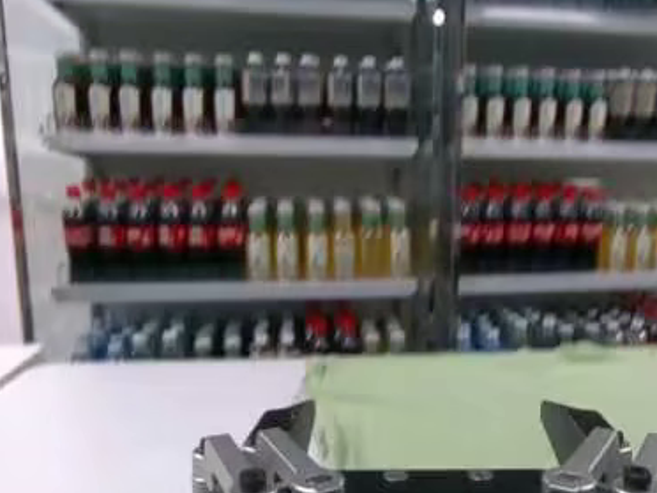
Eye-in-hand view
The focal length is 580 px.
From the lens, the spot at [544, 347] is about 1.538 m away.
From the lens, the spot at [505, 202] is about 1.538 m away.
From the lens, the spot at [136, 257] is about 1.471 m away.
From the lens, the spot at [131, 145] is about 1.422 m away.
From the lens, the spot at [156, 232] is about 1.462 m away.
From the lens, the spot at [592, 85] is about 1.511 m away.
